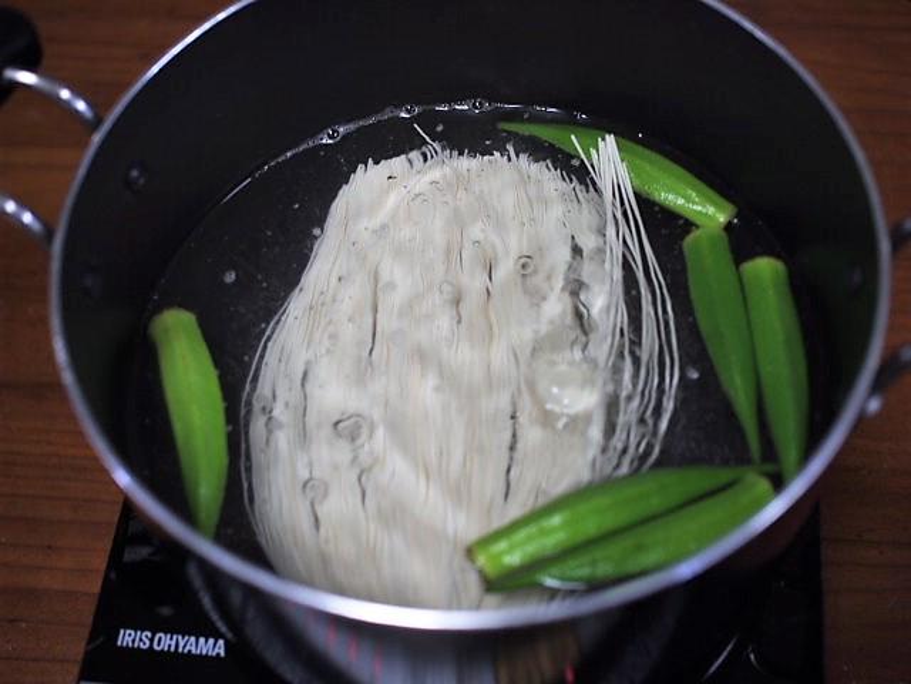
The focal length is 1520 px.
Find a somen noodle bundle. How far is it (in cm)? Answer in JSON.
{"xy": [454, 371], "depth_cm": 45.2}
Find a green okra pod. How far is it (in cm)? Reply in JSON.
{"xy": [594, 515], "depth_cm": 41.1}
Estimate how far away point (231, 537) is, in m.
0.43
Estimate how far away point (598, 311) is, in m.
0.46
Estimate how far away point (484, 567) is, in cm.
40.5
